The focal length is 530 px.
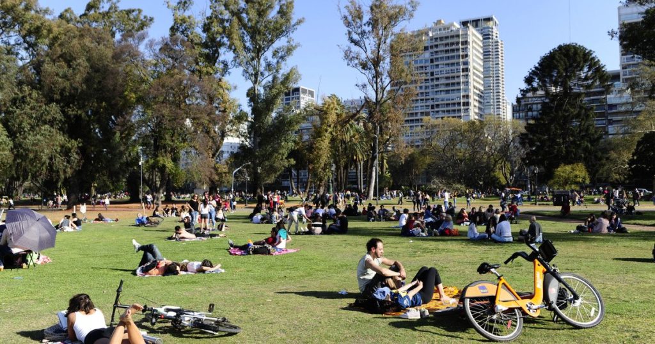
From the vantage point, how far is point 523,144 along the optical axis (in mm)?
66625

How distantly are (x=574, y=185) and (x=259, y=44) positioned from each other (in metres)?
38.3

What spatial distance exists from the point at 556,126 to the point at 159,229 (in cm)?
5298

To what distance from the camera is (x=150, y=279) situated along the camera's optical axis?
10656 millimetres

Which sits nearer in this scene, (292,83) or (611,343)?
(611,343)

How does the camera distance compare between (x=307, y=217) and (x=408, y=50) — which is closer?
(x=307, y=217)

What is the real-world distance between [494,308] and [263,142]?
171ft

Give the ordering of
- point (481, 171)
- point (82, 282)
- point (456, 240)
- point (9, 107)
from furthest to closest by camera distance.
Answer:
point (481, 171), point (9, 107), point (456, 240), point (82, 282)

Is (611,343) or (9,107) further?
(9,107)

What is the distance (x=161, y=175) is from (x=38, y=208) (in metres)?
13.1

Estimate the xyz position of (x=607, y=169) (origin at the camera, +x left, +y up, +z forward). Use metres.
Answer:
(-36.11, 0.37, 67.62)

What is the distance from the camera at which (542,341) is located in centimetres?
599

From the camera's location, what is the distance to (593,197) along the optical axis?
196 ft

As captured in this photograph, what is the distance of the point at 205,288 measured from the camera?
31.6ft

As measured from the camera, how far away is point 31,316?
25.0 ft

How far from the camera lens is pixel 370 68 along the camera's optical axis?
170ft

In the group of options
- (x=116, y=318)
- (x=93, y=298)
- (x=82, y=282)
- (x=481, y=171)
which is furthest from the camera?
(x=481, y=171)

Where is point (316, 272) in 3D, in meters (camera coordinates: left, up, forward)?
(0.24, -2.18, 11.43)

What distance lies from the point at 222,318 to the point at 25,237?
7.63 m

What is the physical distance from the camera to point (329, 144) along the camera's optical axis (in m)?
68.4

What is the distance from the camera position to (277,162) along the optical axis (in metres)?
56.8

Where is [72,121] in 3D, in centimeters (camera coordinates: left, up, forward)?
(2178, 429, 4488)

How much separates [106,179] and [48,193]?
7495 mm
